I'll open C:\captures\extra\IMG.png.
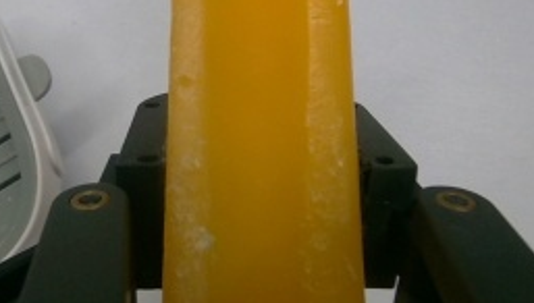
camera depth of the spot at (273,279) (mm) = 71
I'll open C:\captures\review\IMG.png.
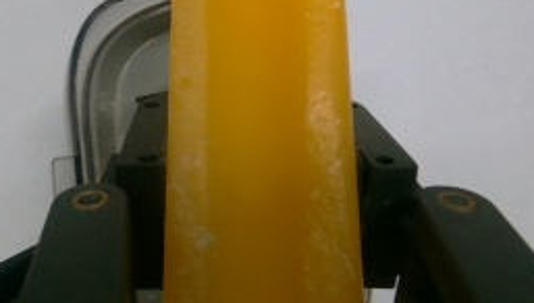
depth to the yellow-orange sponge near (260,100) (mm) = 77
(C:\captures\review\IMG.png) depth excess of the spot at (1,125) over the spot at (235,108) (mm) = 95
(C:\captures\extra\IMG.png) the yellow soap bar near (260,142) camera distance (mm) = 74
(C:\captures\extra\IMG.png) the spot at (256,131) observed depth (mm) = 75
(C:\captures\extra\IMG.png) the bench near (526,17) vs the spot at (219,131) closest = spot at (219,131)
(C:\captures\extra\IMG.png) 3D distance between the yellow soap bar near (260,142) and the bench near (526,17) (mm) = 229
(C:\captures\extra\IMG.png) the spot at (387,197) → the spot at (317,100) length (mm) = 23
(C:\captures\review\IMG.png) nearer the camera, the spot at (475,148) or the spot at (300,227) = spot at (300,227)
